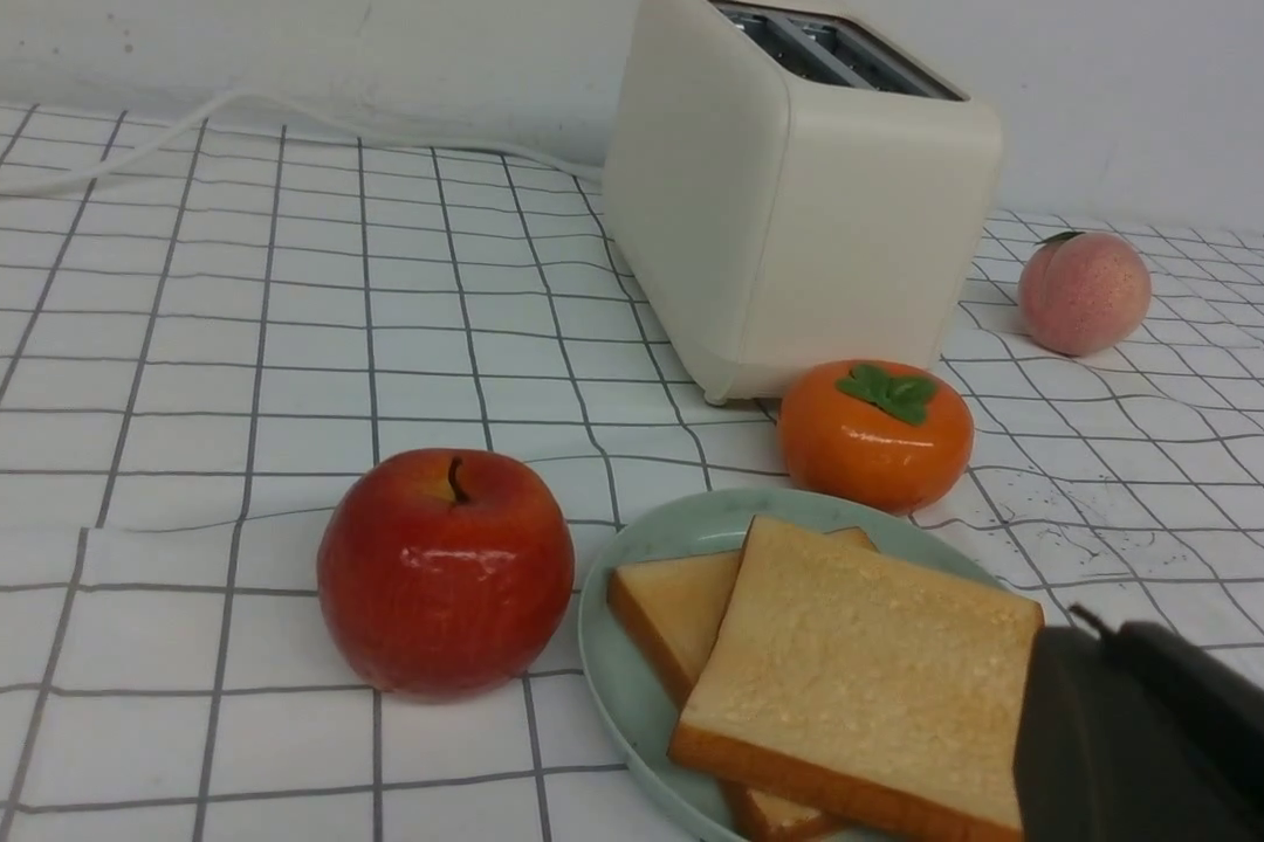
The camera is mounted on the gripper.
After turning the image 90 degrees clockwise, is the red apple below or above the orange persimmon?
above
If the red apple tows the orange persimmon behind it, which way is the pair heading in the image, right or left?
left
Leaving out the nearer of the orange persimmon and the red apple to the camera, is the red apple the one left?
no
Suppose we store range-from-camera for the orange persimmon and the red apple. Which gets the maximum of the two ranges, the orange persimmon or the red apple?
the orange persimmon
